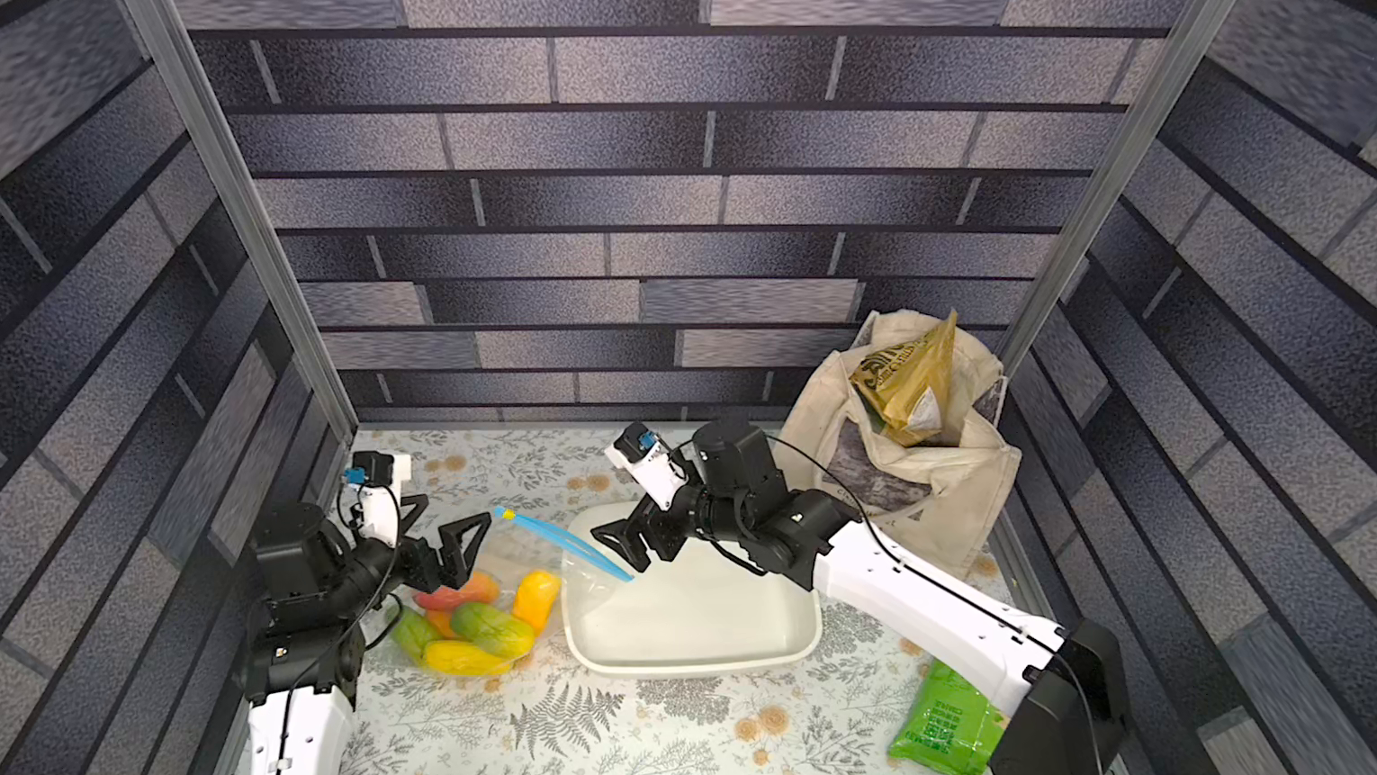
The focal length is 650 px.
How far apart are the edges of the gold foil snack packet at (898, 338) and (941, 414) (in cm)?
14.0
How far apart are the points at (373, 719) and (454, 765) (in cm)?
13.2
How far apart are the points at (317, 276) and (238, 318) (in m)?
0.144
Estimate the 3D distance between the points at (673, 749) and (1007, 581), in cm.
60.5
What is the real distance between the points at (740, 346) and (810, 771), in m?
0.684
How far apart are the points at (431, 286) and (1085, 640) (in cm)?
96.9
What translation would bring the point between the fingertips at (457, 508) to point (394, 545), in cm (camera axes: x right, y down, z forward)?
-3.9, 3.3, -9.1
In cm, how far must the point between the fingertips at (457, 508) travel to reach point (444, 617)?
23.5
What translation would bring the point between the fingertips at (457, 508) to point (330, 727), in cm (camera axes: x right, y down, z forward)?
-3.3, 15.7, -24.3
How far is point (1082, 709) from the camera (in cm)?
43.7
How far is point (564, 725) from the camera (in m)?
0.881
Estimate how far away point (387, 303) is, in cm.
107.3
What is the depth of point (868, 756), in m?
0.857
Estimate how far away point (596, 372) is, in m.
1.182
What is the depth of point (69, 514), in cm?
64.8
